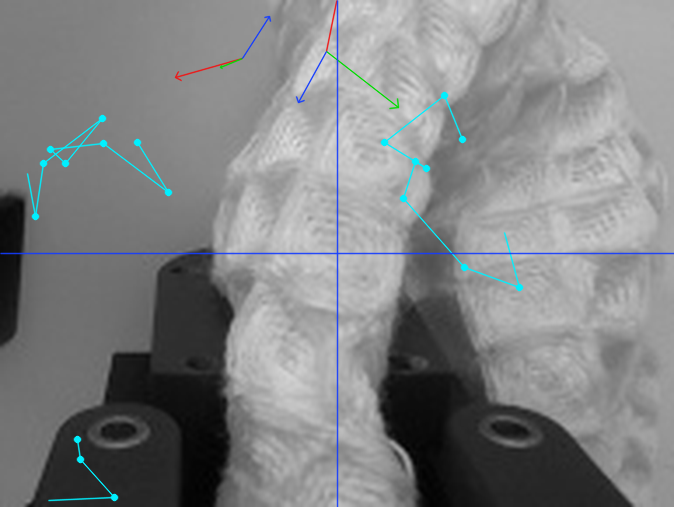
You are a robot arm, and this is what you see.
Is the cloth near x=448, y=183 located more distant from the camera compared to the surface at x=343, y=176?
yes
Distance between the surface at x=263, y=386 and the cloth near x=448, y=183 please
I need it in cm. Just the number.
5.5
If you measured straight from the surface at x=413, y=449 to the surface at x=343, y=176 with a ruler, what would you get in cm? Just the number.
3.0
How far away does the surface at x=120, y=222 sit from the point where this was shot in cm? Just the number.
11.8
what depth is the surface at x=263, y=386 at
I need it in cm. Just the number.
7.1
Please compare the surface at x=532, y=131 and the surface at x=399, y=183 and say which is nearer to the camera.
surface at x=399, y=183
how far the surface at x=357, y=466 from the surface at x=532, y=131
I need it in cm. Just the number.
6.3
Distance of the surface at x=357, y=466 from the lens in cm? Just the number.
6.9
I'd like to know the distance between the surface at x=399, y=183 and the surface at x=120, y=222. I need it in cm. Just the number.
5.5
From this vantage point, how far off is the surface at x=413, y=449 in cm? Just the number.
8.4
